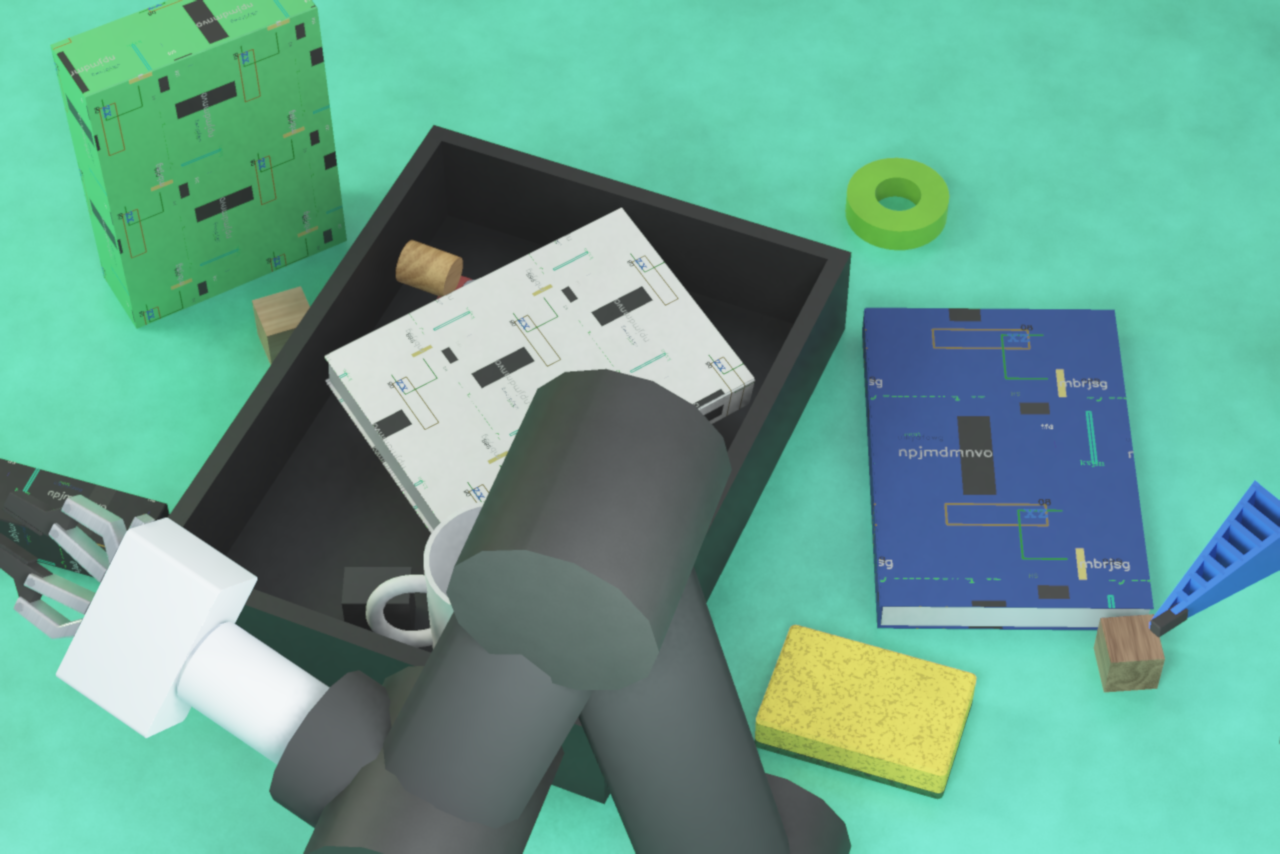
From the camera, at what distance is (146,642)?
4.336 feet

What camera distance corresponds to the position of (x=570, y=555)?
113.5 centimetres

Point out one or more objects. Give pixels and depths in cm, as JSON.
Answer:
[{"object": "block", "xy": [1128, 654], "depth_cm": 159.7}, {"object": "box", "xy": [202, 146], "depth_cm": 172.0}]

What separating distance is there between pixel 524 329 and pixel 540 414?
1.664 ft

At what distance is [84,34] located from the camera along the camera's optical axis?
5.492 feet

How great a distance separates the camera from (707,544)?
5.292 feet

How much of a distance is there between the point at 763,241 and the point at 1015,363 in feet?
0.595

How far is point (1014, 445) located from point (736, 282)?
0.221m

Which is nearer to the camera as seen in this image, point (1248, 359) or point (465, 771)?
point (465, 771)

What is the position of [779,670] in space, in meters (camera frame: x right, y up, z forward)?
(0.082, -0.144, 1.595)

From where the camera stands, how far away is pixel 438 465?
1648mm

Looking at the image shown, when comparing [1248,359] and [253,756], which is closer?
[253,756]

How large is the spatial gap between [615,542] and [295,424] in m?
0.615

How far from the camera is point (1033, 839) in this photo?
5.102 feet

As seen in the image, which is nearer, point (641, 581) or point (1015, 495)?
point (641, 581)

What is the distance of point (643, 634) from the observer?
115.6 cm

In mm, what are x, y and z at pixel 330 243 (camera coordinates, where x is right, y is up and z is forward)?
(-212, 125, 1847)

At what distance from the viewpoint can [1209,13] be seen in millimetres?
1999
